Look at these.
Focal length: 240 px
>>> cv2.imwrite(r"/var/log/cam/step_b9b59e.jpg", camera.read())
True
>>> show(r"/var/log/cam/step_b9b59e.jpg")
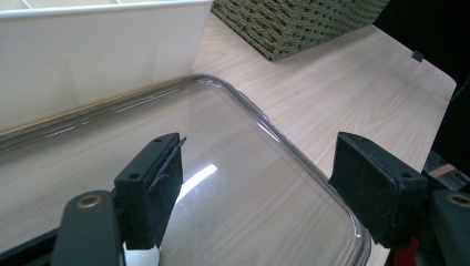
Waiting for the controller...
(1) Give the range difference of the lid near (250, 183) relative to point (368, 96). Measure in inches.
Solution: approx. -5.5 inches
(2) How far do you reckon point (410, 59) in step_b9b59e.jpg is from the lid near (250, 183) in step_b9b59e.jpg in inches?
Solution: approx. 18.4 inches
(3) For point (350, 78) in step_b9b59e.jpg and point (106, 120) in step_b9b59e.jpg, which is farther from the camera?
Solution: point (350, 78) in step_b9b59e.jpg
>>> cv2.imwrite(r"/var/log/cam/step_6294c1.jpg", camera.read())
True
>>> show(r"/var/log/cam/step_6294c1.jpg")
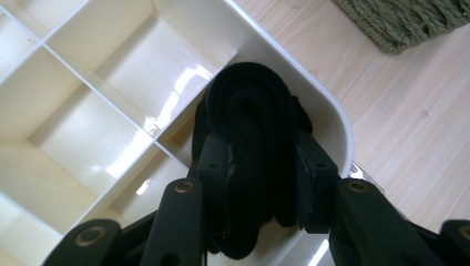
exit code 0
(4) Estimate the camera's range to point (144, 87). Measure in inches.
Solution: approx. 6.1 inches
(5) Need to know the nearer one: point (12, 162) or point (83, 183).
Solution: point (12, 162)
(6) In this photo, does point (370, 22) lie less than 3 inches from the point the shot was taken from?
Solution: no
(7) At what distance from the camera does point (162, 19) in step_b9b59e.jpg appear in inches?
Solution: approx. 6.2 inches
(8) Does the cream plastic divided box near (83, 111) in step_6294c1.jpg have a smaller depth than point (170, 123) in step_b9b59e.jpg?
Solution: yes
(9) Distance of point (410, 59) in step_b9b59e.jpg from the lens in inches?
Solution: approx. 18.2 inches
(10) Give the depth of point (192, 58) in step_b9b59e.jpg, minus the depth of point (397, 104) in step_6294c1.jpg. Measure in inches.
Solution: 1.4 inches
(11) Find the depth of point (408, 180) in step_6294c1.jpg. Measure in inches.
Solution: approx. 7.1 inches
